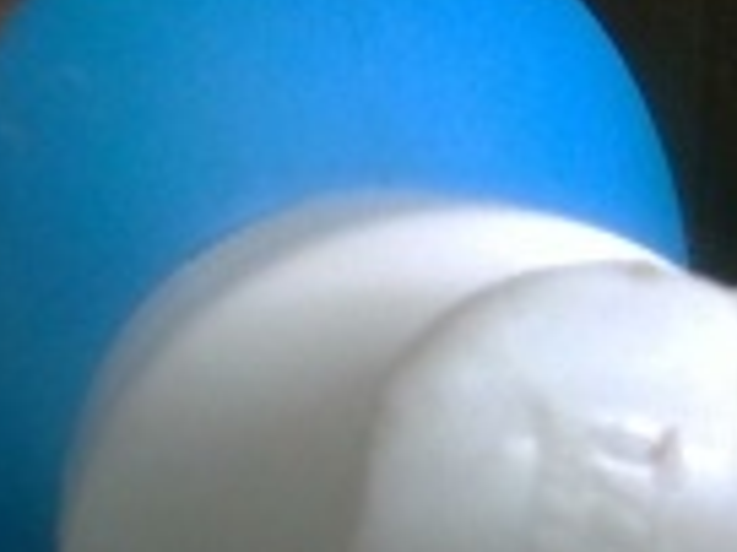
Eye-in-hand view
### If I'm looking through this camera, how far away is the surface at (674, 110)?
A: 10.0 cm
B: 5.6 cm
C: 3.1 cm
A: 10.0 cm

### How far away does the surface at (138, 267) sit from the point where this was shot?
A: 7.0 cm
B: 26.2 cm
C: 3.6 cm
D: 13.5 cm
A: 7.0 cm

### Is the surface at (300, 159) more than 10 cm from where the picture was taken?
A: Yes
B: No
B: No

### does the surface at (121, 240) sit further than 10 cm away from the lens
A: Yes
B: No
B: No

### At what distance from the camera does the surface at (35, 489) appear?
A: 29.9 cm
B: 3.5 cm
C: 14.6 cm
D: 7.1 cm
D: 7.1 cm

